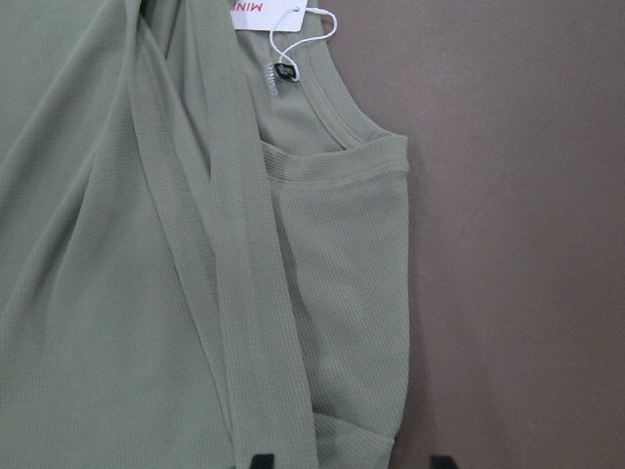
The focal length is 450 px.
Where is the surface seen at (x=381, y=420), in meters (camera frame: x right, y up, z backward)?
(0.035, -0.098, -0.235)

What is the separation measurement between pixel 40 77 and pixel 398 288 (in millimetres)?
303

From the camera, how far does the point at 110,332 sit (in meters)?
0.263

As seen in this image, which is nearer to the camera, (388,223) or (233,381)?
(233,381)

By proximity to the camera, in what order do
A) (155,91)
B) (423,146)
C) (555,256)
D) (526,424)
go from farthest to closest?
(155,91), (423,146), (555,256), (526,424)

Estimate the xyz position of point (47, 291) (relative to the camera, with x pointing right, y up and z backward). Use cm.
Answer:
(-16.4, -3.6, -27.8)

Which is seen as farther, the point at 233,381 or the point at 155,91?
the point at 155,91

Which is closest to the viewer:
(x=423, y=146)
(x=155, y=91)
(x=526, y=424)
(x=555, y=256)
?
(x=526, y=424)

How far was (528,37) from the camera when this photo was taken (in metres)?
0.301

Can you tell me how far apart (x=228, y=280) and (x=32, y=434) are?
13.7 cm

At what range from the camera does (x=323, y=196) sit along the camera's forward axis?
0.904 ft

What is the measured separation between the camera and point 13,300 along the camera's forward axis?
0.278m

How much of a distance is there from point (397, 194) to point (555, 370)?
12.6 centimetres

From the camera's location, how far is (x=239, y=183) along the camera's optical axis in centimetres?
27.7

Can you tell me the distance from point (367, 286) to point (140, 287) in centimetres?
13.4

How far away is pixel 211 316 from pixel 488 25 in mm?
265

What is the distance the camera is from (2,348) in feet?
0.884

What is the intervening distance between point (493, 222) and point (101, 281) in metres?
0.237

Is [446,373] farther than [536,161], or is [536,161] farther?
[536,161]

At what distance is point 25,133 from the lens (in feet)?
1.045

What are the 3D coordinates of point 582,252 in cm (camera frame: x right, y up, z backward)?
(15.0, -1.1, -25.2)

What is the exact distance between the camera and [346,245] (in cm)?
26.6

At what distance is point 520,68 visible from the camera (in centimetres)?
29.4
